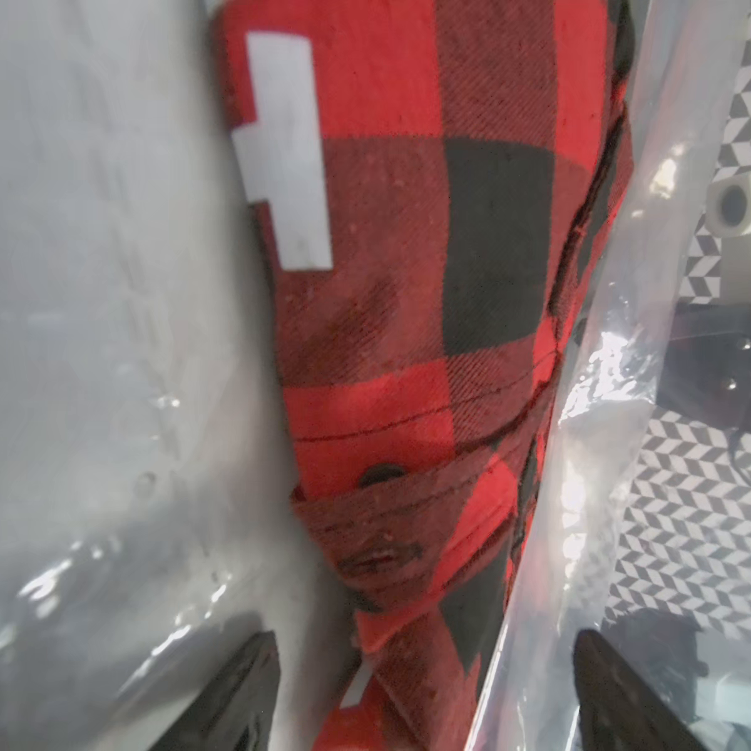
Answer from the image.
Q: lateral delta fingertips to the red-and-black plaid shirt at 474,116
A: The arm's lateral step to align the jaws with the red-and-black plaid shirt at 474,116 is 1.6 centimeters right.
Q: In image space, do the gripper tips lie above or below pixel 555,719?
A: In the picture, the gripper tips are above pixel 555,719.
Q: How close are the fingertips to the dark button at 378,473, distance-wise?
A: The distance separating the dark button at 378,473 from the fingertips is 3.6 centimeters.
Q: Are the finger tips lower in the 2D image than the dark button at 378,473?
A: Yes.
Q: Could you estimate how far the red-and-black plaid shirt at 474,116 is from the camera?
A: The camera sees the red-and-black plaid shirt at 474,116 at a depth of 7.3 centimeters.
